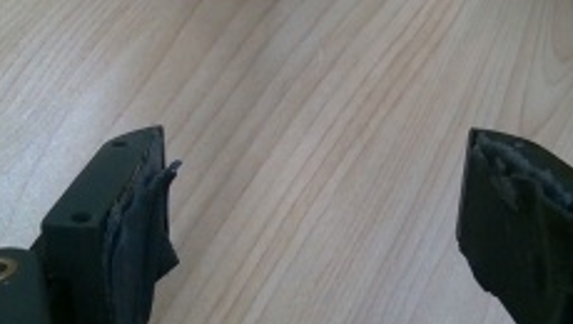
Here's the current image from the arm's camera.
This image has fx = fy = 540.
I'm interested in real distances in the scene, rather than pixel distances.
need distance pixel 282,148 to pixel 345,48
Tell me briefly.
~47 mm
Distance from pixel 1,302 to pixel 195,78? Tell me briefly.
Roughly 117 mm in a straight line.
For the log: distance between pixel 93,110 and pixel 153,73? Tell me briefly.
I get 22 mm.
